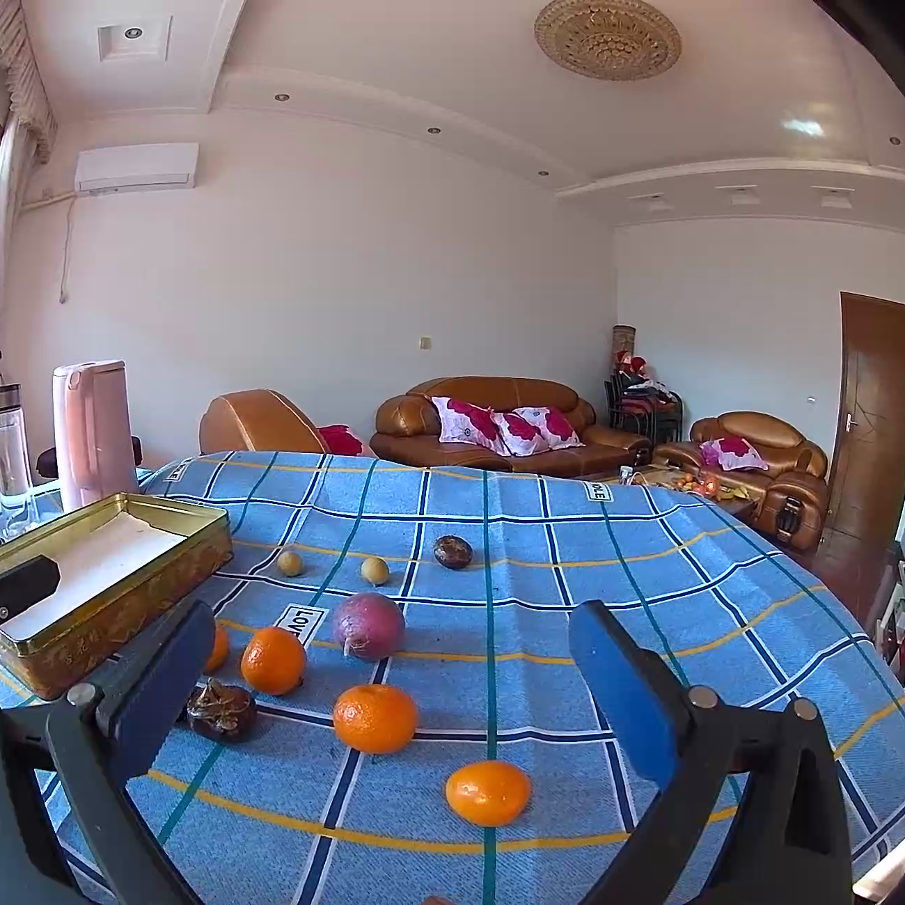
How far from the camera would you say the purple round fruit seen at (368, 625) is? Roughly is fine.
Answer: Close to 28 centimetres.
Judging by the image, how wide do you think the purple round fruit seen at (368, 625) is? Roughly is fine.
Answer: 5 centimetres
